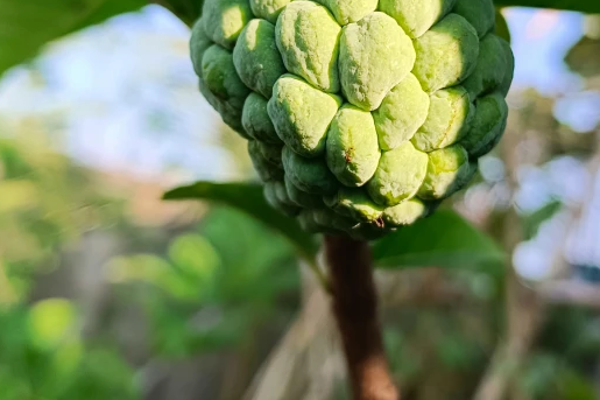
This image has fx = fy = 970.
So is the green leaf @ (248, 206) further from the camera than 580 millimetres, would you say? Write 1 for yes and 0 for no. 0
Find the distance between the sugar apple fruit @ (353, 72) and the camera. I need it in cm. 19.9 centimetres
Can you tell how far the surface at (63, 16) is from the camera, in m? 0.323 metres
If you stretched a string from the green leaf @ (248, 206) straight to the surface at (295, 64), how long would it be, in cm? 7.6 centimetres
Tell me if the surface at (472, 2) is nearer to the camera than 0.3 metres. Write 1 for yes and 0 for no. 1
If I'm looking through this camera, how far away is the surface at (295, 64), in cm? 20.2 centimetres
